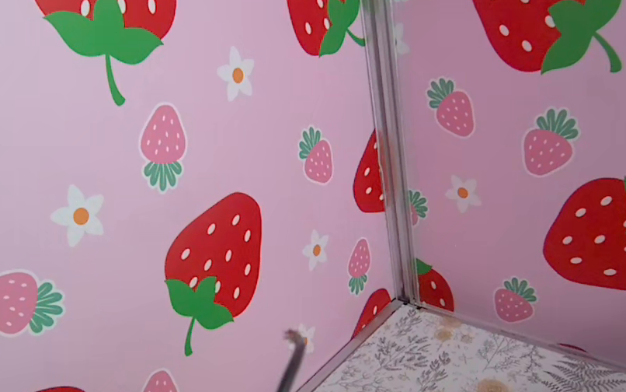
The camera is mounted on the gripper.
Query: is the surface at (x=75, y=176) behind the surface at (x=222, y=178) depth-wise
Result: no
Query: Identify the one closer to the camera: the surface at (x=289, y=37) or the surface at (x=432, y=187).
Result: the surface at (x=289, y=37)
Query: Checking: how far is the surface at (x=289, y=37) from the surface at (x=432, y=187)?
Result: 36.3 cm
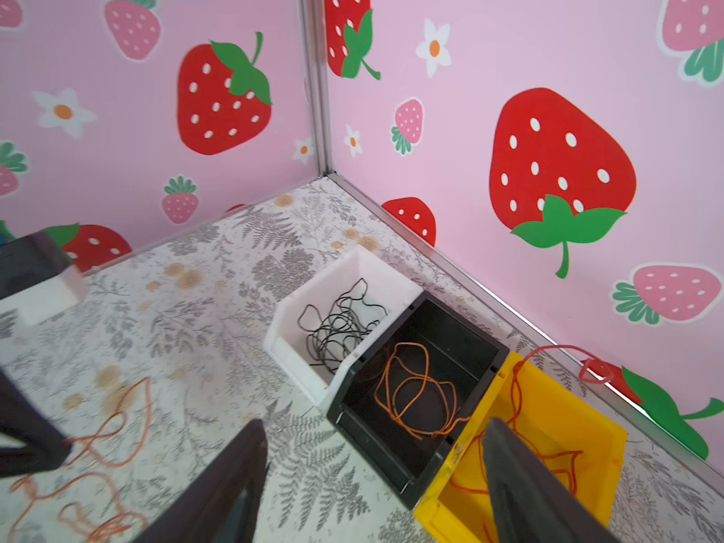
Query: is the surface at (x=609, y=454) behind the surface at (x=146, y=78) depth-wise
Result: no
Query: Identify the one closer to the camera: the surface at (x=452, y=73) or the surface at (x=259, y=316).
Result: the surface at (x=452, y=73)
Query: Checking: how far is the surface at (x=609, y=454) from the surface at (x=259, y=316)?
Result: 44.1 cm
